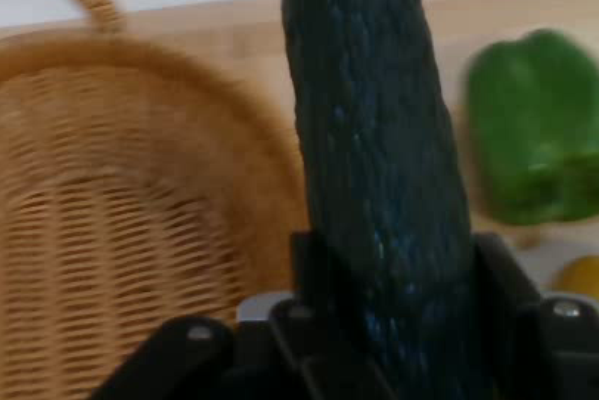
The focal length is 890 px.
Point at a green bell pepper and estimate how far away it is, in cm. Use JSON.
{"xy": [552, 149], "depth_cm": 38.2}
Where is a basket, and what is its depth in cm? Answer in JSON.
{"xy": [64, 191], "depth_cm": 47.8}
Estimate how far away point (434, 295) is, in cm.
15.5
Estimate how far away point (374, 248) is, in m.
0.157
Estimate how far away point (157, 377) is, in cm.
12.0
